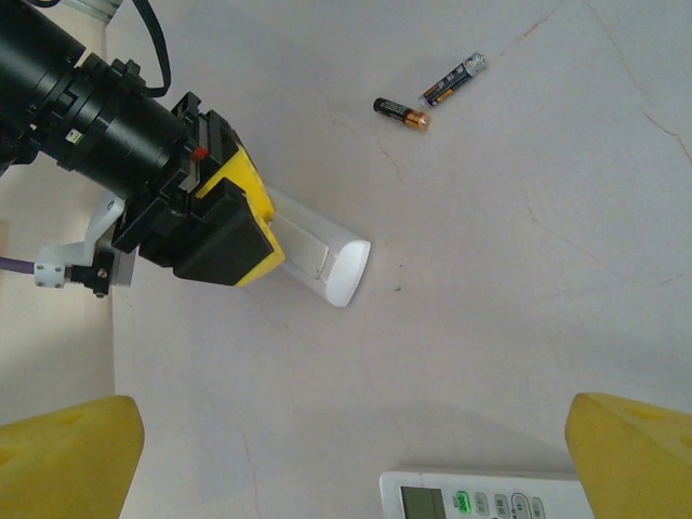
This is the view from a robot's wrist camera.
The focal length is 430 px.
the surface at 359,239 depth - 284 millimeters
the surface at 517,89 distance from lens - 230 millimeters
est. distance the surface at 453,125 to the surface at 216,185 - 143 millimeters
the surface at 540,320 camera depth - 213 millimeters
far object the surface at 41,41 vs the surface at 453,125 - the surface at 453,125
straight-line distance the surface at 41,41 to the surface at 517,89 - 233 millimeters
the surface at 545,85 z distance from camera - 220 millimeters
